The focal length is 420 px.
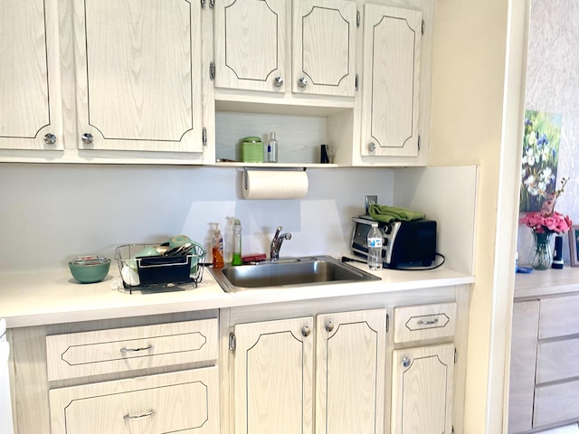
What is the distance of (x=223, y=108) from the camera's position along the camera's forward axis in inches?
76.9

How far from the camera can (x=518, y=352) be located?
1950mm

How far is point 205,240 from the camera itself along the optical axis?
2.02 m

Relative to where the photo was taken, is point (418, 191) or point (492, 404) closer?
point (492, 404)

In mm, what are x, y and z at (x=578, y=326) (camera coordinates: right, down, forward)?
(1418, 539, 2047)

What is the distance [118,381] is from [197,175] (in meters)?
0.96

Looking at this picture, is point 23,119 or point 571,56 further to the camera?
point 571,56

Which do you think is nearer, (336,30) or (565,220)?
(336,30)

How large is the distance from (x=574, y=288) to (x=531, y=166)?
2.36 feet

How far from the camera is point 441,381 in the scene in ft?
5.93

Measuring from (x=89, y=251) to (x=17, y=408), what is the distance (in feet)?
2.33

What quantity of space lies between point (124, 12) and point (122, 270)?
0.95 metres

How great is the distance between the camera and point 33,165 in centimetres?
174

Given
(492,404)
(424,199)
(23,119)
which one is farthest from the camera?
(424,199)

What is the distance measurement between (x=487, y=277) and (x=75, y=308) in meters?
1.55

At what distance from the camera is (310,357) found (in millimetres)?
1600

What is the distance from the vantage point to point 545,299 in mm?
1961

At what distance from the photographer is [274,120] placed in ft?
6.92

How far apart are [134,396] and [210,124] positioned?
1037 mm

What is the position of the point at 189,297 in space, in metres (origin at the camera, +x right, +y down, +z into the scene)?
(-0.35, 0.28, 1.45)

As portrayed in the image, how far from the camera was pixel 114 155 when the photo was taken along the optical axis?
1.58 metres

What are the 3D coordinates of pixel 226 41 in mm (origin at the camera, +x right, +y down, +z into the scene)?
(-253, -708, 1679)

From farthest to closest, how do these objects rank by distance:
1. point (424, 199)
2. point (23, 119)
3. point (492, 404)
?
point (424, 199)
point (492, 404)
point (23, 119)
